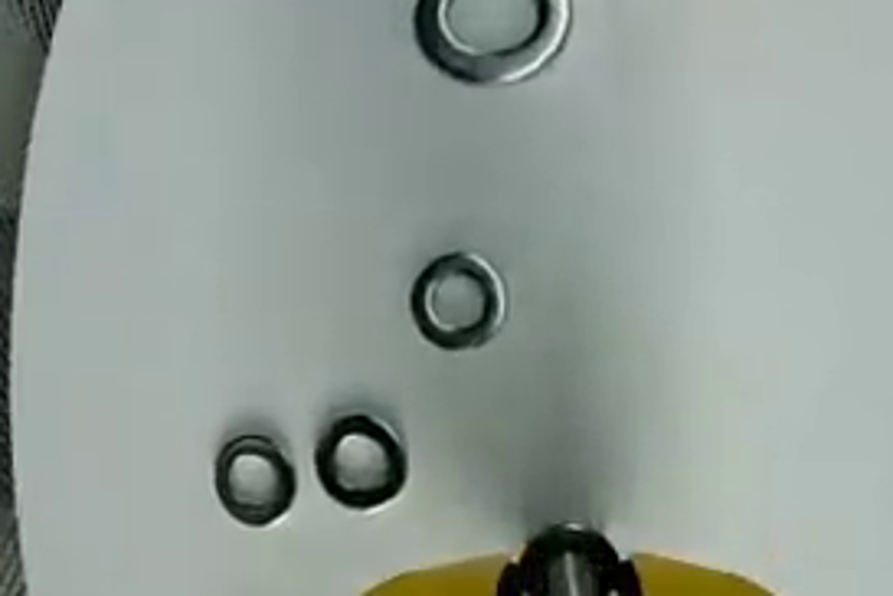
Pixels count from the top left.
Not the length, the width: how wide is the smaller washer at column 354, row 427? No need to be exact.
2cm.

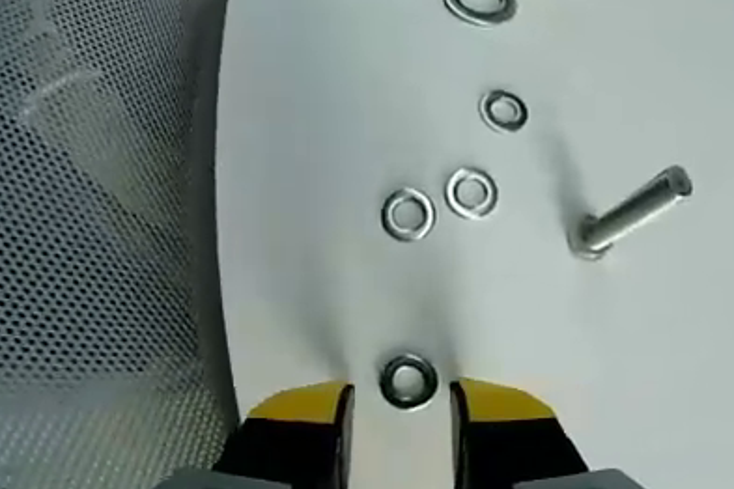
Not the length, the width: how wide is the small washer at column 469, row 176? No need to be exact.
2cm.

